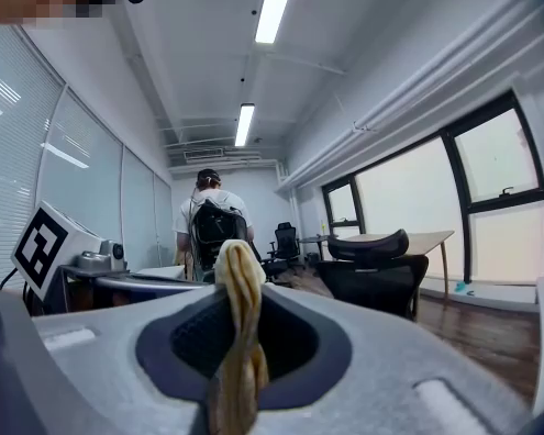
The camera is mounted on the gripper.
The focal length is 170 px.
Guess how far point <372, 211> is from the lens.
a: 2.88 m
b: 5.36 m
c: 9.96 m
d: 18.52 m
a: 2.88 m

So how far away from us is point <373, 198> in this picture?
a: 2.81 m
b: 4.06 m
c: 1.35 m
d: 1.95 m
a: 2.81 m

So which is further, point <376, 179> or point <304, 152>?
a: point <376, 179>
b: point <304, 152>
b: point <304, 152>

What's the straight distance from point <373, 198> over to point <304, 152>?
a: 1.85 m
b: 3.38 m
a: 1.85 m

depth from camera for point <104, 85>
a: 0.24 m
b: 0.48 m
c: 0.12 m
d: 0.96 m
d: 0.96 m

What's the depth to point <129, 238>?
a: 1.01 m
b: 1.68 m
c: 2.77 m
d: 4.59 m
b: 1.68 m

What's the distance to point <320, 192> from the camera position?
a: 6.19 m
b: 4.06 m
b: 4.06 m

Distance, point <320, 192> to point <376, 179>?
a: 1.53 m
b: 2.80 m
a: 1.53 m

